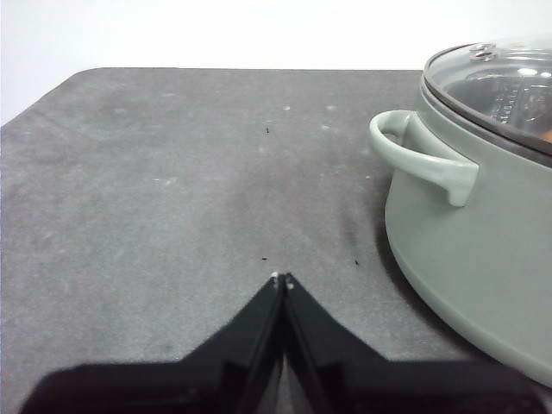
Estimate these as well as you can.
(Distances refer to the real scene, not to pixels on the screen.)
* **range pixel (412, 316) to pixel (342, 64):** 573 mm
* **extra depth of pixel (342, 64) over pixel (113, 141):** 250 mm
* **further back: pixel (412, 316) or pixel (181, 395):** pixel (412, 316)
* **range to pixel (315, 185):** 399 mm
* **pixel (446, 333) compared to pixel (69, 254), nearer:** pixel (446, 333)
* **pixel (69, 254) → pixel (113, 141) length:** 205 mm
